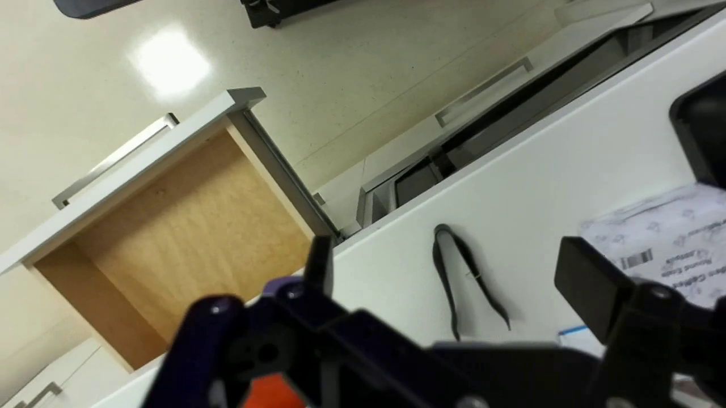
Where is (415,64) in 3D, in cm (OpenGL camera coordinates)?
(16.0, 46.3, -136.0)

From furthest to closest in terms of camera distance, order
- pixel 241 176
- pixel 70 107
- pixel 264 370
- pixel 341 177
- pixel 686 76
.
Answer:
1. pixel 70 107
2. pixel 341 177
3. pixel 241 176
4. pixel 686 76
5. pixel 264 370

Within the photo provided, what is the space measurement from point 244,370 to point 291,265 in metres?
0.632

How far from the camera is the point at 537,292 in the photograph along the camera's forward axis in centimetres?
54.7

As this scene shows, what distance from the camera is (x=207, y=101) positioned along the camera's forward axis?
4.730ft

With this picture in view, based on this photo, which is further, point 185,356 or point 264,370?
point 264,370

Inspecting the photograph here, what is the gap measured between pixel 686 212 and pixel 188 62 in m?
1.432

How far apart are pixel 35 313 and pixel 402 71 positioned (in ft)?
5.683

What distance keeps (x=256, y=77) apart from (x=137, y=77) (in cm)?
41.7

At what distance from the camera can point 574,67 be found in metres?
0.824

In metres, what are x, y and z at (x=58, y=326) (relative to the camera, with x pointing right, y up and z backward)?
(-1.256, -0.491, -1.697)

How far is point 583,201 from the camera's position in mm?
511

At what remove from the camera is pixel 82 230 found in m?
0.746

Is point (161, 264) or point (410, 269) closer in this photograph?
point (410, 269)

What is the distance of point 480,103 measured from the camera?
0.948 meters

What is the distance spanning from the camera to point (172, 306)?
781mm

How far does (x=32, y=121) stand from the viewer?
1497 mm
